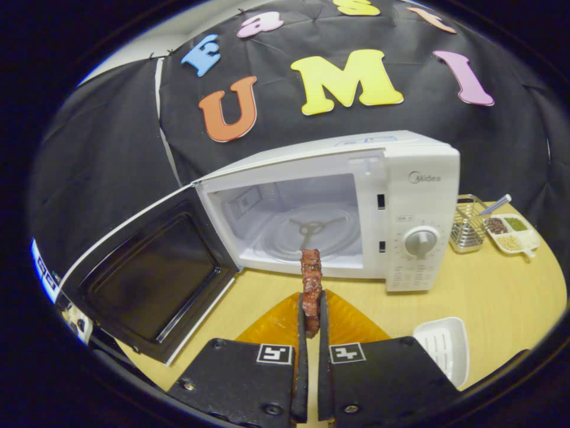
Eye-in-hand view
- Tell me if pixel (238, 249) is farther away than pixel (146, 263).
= Yes.
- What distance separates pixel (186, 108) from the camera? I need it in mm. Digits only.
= 627
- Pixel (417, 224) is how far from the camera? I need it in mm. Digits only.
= 185
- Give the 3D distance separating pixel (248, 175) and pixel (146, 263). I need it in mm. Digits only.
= 244
